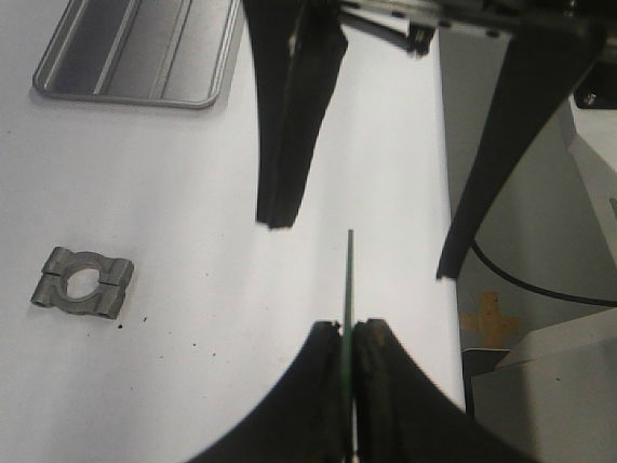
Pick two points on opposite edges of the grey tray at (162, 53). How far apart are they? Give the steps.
Real size ≈ 15.2 cm
Edges: (44, 54), (235, 54)
Size in the image = 235 - 44 = 191 px
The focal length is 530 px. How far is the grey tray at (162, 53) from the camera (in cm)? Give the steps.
Depth = focal length * real size / size in the image = 530 * 15.2 / 191 = 42.2 cm
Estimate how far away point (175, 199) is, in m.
0.384
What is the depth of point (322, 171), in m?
0.402
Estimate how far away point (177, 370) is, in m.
0.322
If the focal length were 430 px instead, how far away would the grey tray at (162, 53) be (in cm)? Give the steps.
Depth = focal length * real size / size in the image = 430 * 15.2 / 191 = 34.2 cm
